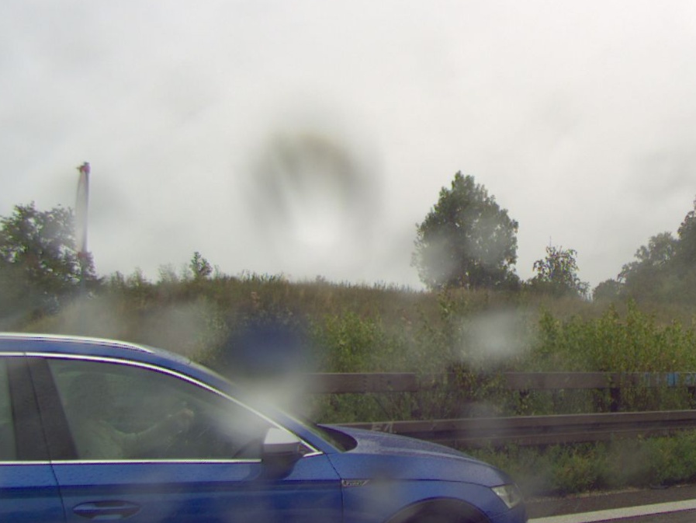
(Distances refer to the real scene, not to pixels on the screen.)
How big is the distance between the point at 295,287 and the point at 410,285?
7.39m

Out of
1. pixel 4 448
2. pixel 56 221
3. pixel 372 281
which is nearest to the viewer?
pixel 4 448

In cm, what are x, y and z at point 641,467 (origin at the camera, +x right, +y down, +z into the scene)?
(323, 216, 793)

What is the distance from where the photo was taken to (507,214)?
203ft

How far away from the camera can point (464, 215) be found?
58902mm

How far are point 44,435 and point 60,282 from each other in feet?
226

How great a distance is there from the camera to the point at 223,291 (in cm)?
3786

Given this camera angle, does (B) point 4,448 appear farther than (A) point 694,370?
No

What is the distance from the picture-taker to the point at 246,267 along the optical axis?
40.5m

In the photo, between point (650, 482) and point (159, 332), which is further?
point (159, 332)

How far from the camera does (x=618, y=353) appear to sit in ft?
29.1

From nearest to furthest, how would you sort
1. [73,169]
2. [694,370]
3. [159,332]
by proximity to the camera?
[73,169] → [694,370] → [159,332]

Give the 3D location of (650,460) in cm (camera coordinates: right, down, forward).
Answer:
(333, 208, 792)

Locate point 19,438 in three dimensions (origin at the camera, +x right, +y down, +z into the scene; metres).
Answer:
(-1.50, 0.79, 3.71)

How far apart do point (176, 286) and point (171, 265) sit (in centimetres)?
184

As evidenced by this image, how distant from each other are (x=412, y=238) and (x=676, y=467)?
58.0 m

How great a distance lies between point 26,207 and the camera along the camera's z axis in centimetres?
7236

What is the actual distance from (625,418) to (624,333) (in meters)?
1.13

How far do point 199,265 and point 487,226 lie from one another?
2592cm

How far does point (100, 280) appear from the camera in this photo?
38313 millimetres

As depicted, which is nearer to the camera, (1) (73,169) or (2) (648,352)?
(1) (73,169)

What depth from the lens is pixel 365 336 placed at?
31.0 feet

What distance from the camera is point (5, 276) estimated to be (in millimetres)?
61730
